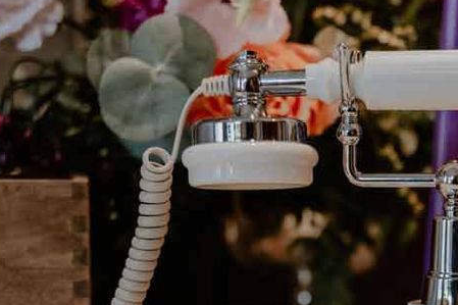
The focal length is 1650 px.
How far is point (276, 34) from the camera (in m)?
0.953
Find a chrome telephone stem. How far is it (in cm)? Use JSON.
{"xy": [453, 245], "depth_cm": 82.4}
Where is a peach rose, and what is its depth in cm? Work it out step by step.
Position in the image: (275, 105)
Edges: (192, 106), (333, 105)
Size in the image = sqrt((333 - 192)^2 + (106 - 105)^2) = 141 px
Actual size: about 8.2 cm
Distance = focal length * actual size / size in the image = 1650 * 8.2 / 141 = 96.0 cm
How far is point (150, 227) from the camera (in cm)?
85.5
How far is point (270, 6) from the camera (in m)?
0.953
